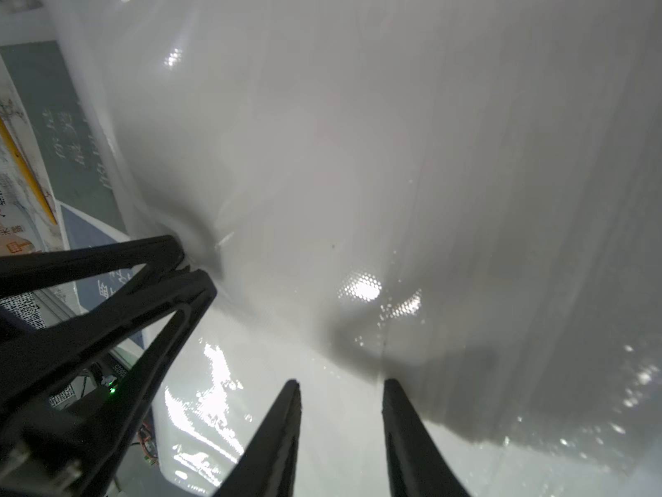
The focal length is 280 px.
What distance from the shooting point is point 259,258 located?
0.110 metres

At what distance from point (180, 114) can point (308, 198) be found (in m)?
0.058

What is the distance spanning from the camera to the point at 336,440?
0.451 feet

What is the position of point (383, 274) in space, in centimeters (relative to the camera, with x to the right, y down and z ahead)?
(1.7, 0.8, 8.9)

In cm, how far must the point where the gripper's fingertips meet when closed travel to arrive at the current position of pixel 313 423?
5.9

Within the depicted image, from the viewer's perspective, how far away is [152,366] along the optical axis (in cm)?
10.8

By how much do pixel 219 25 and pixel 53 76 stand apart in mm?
156

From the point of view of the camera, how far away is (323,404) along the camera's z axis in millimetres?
133

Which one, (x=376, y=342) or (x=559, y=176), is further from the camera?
(x=376, y=342)

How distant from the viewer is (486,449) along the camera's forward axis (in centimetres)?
9.6

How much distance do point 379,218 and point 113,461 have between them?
12.4cm

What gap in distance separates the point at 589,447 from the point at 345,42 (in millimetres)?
126

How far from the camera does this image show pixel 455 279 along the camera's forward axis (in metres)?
0.081

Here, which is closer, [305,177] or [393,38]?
[393,38]

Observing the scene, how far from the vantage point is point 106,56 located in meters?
0.114

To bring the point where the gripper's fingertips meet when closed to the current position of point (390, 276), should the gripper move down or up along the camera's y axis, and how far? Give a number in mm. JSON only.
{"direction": "up", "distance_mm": 40}

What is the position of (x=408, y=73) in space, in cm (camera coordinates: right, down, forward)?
(1.9, -4.0, 6.6)

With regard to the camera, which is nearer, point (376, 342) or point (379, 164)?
point (379, 164)

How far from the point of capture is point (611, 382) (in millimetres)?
70

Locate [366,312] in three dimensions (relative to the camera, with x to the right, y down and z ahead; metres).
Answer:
(0.013, 0.021, 0.098)

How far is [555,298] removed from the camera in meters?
0.070

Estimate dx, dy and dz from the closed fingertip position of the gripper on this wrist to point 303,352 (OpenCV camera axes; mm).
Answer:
(-17, -5, 29)

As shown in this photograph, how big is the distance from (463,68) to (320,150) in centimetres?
4.1

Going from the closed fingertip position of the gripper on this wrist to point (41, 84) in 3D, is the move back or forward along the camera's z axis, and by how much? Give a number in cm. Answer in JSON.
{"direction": "forward", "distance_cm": 8.7}

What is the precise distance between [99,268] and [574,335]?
158mm
